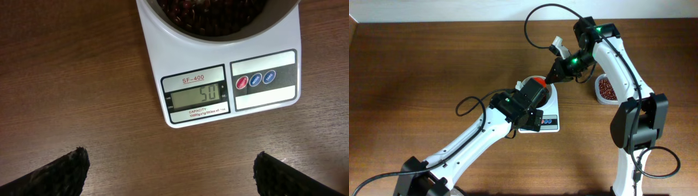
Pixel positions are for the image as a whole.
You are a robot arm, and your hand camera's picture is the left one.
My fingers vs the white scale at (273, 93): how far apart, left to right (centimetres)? Right 10.8 centimetres.
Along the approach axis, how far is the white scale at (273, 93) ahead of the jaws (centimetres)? About 10.4 centimetres.
